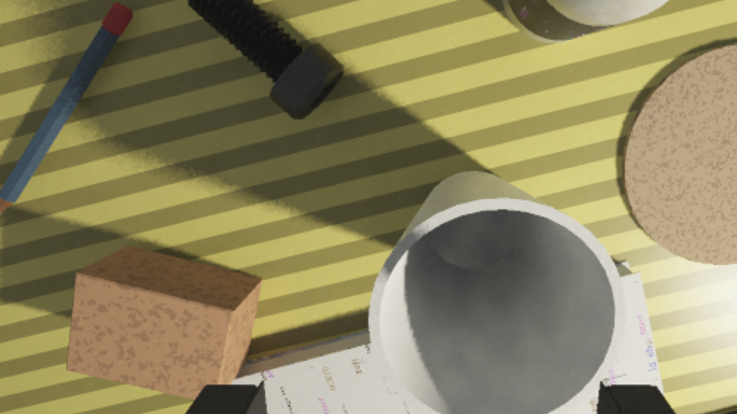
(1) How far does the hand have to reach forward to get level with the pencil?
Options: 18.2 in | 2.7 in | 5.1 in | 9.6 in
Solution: 5.1 in
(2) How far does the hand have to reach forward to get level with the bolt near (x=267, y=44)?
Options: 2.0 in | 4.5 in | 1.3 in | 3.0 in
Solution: 4.5 in
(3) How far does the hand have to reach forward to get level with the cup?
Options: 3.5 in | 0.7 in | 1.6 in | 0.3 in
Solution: 3.5 in
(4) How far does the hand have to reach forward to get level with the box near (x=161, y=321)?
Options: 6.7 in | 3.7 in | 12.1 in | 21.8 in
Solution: 3.7 in
